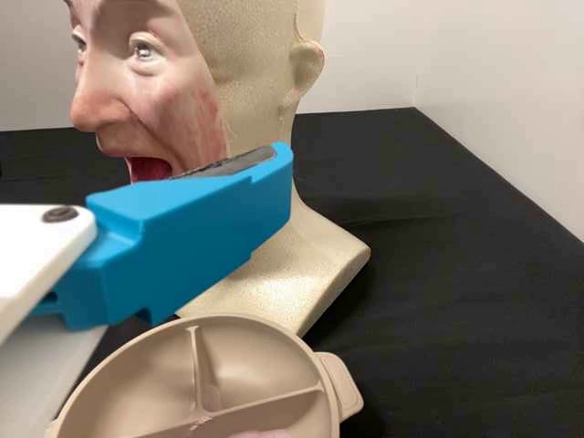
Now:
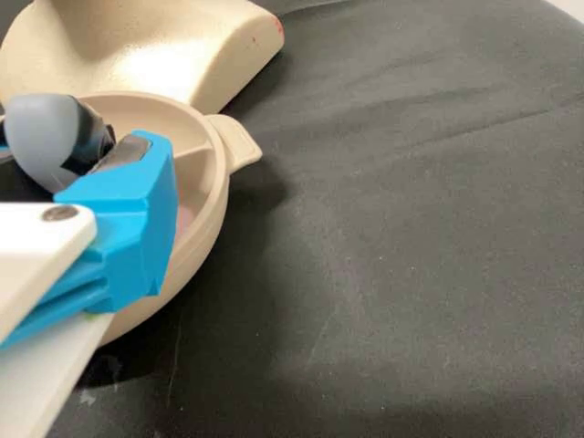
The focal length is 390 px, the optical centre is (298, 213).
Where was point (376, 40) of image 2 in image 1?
[447, 266]
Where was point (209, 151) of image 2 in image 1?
[320, 393]
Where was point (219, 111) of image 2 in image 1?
[315, 320]
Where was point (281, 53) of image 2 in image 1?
[366, 265]
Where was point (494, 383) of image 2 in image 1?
out of view
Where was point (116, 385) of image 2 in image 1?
out of view
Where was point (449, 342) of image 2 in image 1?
out of view
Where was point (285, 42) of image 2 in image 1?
[368, 253]
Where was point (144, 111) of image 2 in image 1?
[268, 336]
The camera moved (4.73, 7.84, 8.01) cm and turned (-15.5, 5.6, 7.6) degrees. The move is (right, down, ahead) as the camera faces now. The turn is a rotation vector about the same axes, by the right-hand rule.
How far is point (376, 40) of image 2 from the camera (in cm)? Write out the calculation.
In image 1: (447, 266)
Lens distortion: small
Corrected for the turn = (447, 266) rotated by (15.5, -5.6, -7.6) degrees = (404, 143)
Shift in y = 143 - 40 = 103 px
Pixels from centre = 143 - 213 = -70 px
Depth = (focal length · move down - pixels from centre · move ahead) / shift = (390 · 7.84 - (-70) · 8.01) / 103 = (3057.6 - (-560.7)) / 103 = 3618.3 / 103 = 35.1 cm
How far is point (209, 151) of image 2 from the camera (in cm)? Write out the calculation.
In image 1: (320, 393)
Lens distortion: small
Corrected for the turn = (320, 393) rotated by (15.5, -5.6, -7.6) degrees = (297, 275)
Shift in y = 275 - 151 = 124 px
Pixels from centre = 275 - 213 = 62 px
Depth = (focal length · move down - pixels from centre · move ahead) / shift = (390 · 7.84 - 62 · 8.01) / 124 = (3057.6 - 496.62) / 124 = 2560.98 / 124 = 20.7 cm
